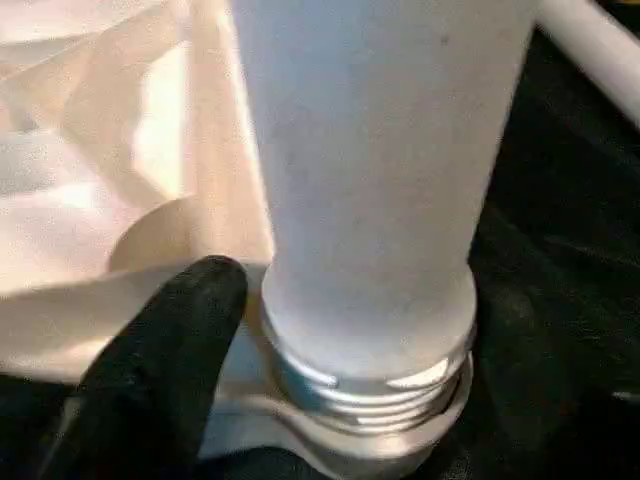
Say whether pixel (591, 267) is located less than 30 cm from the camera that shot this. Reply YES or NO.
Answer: YES
